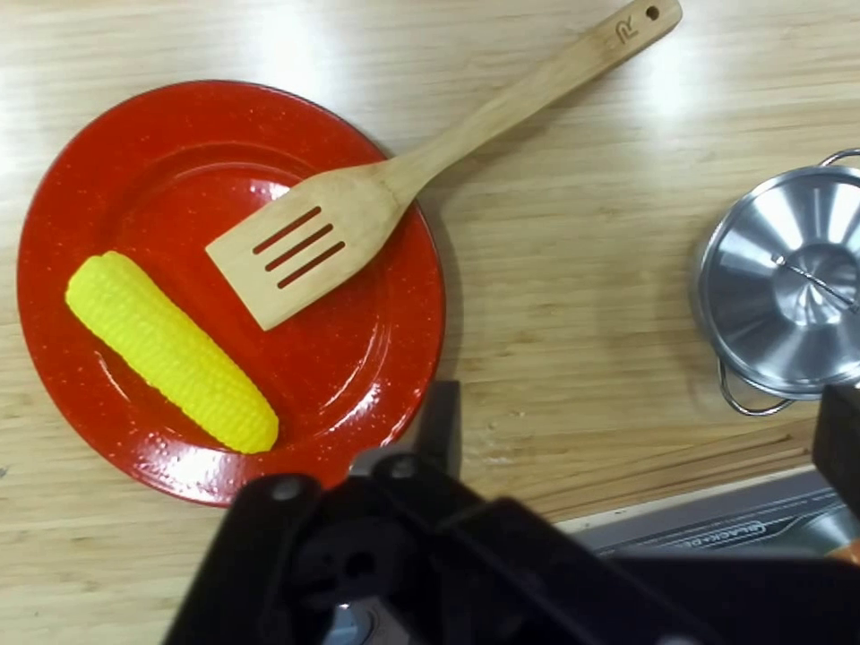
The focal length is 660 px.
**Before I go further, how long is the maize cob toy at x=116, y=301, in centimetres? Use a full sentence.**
The estimated length of the maize cob toy at x=116, y=301 is 14.5 centimetres.

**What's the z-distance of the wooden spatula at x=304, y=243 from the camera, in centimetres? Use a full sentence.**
The wooden spatula at x=304, y=243 has a depth from the camera of 37.1 centimetres.

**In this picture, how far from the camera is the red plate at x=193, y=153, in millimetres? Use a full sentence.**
The red plate at x=193, y=153 is at a depth of 383 millimetres.

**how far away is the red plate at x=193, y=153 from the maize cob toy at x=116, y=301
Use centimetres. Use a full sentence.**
Measured point to point, the maize cob toy at x=116, y=301 and the red plate at x=193, y=153 are 9.5 centimetres apart.

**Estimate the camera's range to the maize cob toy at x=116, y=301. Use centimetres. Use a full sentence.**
From the viewpoint of this photo, the maize cob toy at x=116, y=301 is 36.8 centimetres away.

